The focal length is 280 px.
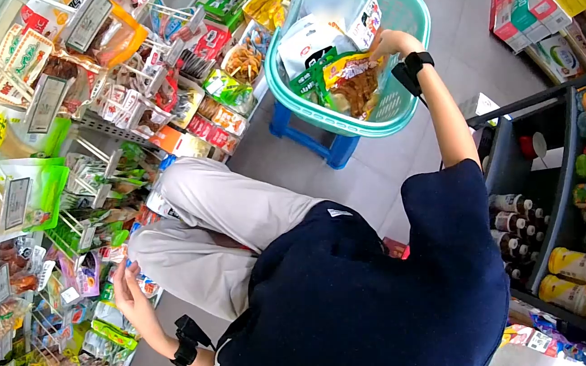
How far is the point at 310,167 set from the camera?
1191 millimetres

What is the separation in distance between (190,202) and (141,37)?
376mm

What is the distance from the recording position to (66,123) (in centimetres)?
40.6

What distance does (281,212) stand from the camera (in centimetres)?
59.2

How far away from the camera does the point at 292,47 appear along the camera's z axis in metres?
0.517

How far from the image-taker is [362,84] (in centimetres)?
65.6

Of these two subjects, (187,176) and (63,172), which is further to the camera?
(187,176)

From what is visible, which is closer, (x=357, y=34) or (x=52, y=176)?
(x=52, y=176)

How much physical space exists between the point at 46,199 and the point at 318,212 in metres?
0.587

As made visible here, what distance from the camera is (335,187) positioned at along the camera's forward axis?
1172 mm

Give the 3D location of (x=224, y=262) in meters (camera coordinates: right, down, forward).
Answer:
(-0.153, 0.183, 0.607)

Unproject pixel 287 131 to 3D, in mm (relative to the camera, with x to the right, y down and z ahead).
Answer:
(-22, -207, 1118)

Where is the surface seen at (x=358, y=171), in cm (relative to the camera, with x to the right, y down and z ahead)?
(29.3, -4.9, 121.7)

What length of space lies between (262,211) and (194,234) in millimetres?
234

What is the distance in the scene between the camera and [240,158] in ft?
3.724

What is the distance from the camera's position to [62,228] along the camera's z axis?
0.541 metres

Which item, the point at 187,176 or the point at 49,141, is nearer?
the point at 49,141

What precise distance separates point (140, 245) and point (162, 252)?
5.6 cm

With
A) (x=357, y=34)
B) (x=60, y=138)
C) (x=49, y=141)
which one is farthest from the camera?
(x=357, y=34)

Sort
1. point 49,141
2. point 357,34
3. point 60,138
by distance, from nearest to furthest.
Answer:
point 49,141, point 60,138, point 357,34

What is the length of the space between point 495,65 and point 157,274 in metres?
1.852

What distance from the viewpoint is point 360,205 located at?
1.130 metres

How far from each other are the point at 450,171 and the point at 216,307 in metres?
0.542
